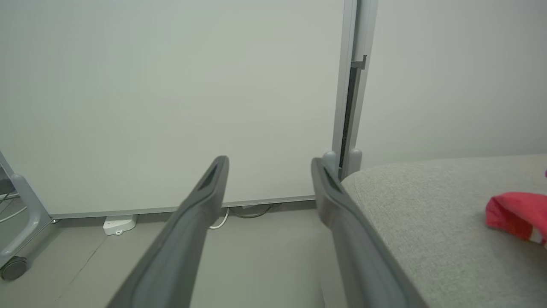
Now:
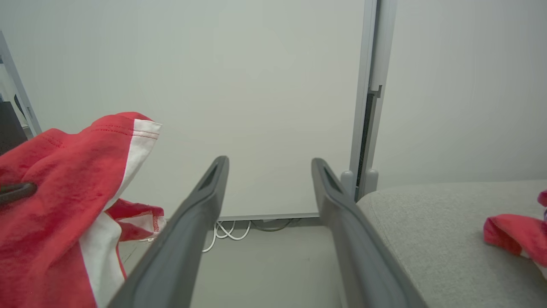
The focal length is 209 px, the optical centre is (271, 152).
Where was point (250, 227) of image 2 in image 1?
[228, 214]
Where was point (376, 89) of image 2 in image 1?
[360, 59]
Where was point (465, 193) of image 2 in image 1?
[458, 170]
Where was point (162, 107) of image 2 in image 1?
[115, 82]
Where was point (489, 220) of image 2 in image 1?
[493, 199]
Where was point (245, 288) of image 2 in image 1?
[222, 280]
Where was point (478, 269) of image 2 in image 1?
[482, 259]
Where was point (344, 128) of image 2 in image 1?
[326, 104]
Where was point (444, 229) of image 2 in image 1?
[439, 211]
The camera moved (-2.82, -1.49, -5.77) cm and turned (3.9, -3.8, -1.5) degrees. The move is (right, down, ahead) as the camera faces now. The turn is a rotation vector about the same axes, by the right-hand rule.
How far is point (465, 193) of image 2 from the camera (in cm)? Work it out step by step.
In image 1: (458, 170)
Lens distortion: too large to triangulate
Depth by eye ≈ 34.2 cm
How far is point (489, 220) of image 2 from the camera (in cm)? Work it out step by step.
In image 1: (493, 199)
Lens distortion: too large to triangulate
Depth by eye ≈ 23.5 cm
